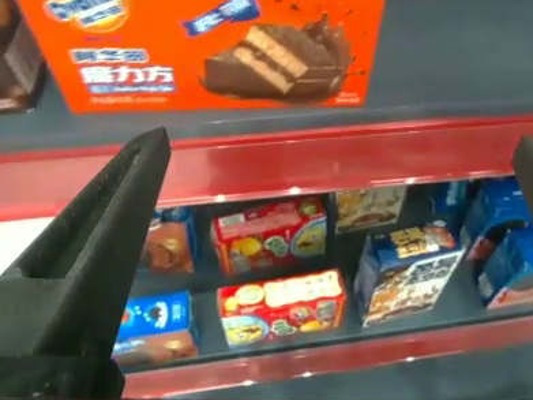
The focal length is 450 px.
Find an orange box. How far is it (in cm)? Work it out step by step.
Position in the image: (190, 11)
Edges: (26, 17), (381, 17)
Apparent size = 381 - 26 = 355 px
Physical size ≈ 15.8 cm
Depth = focal length × physical size / apparent size = 450 × 15.8 / 355 = 20.0 cm
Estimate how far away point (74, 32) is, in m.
0.202
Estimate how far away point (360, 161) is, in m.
0.247
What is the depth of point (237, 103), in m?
0.238
